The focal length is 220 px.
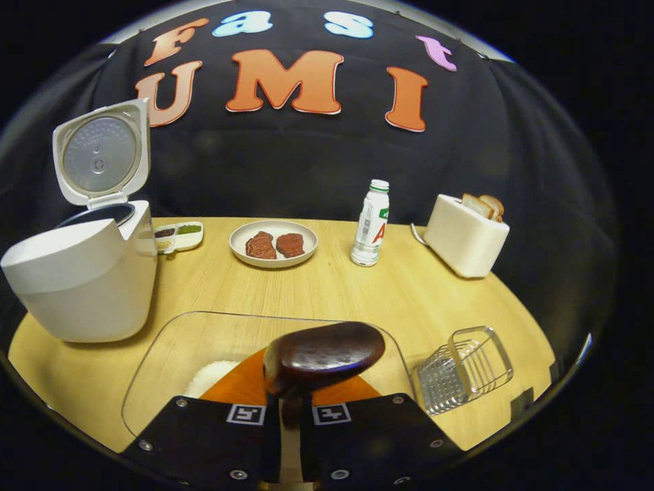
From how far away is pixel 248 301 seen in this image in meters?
0.343

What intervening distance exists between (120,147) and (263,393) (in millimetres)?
491

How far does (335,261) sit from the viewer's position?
0.491 m

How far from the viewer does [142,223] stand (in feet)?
0.847

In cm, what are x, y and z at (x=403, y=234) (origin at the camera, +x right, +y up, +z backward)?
(24.7, 3.8, -67.1)

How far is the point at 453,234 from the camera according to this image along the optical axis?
485 mm

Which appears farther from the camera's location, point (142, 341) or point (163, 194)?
point (163, 194)

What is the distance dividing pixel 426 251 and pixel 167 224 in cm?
82.0

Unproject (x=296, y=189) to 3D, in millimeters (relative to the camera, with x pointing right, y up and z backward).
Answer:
(-98, 218, -719)

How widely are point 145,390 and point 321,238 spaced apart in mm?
549

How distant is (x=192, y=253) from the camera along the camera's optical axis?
458 millimetres

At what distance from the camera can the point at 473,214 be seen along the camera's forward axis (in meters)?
0.417

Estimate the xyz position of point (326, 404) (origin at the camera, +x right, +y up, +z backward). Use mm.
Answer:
(4, -79, -72)

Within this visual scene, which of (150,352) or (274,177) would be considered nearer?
(150,352)

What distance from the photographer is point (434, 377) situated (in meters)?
0.193

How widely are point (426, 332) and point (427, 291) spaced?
0.123 m

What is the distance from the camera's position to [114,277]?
0.157 meters

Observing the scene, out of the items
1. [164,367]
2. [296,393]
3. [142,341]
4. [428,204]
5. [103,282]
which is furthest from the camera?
[428,204]

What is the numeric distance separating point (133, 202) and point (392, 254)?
2.039 feet

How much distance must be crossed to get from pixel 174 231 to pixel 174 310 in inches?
13.97

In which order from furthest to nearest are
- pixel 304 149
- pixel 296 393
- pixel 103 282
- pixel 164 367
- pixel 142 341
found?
pixel 304 149 > pixel 142 341 > pixel 164 367 > pixel 103 282 > pixel 296 393

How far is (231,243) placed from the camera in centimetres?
47.6

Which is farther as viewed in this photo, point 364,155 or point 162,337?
point 364,155
